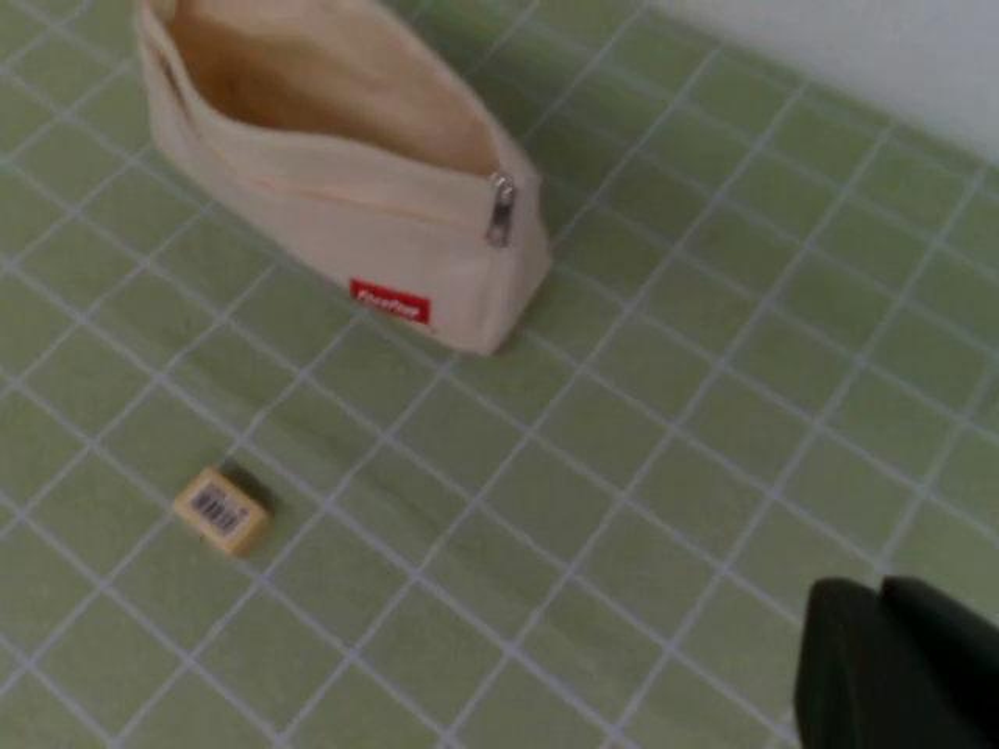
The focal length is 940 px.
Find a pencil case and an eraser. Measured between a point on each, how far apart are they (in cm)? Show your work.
Pencil case: pixel (336, 164), depth ≈ 36.4 cm
Eraser: pixel (223, 512), depth ≈ 39.4 cm
Offset across the image ≈ 14.7 cm
Depth offset = 39.4 − 36.4 = 3.0 cm
Distance = √(offset across the image² + depth offset²) = √(14.7² + 3.0²) = 15.0 cm
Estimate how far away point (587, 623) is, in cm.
38.3
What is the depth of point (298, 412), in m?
0.418
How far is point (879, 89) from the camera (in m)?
0.504
